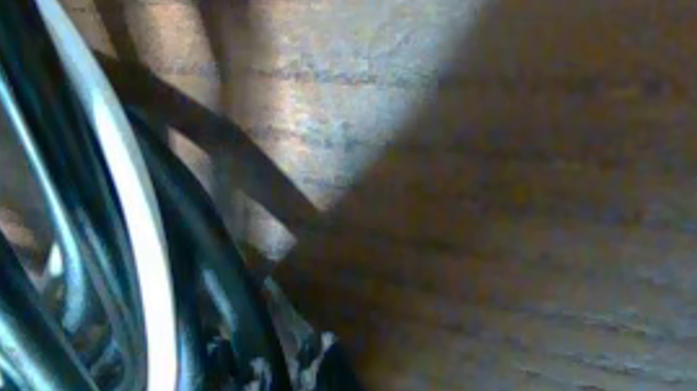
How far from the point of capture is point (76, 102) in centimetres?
7.6

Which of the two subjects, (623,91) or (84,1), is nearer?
(623,91)

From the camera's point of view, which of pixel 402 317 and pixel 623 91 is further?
pixel 402 317

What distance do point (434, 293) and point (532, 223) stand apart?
0.01 m

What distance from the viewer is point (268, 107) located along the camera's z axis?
79 millimetres

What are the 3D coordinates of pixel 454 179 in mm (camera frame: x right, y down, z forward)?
(9, -1, 73)

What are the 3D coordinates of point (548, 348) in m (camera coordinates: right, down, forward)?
(0.017, 0.013, 0.078)

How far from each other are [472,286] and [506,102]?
0.02m

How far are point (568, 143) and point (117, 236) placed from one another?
1.69 inches

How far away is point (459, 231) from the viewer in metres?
0.08

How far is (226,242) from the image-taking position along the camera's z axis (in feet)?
0.28

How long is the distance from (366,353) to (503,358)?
0.02 metres

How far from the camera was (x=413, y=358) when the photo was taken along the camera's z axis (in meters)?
0.09

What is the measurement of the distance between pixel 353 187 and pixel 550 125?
0.068 ft

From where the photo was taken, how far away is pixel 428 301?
83 mm

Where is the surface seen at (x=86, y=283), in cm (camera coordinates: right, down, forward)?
(-2.7, 0.9, 8.6)

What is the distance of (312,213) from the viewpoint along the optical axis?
84 mm

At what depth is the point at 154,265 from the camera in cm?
8.1

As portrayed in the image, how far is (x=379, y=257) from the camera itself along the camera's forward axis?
0.271 ft
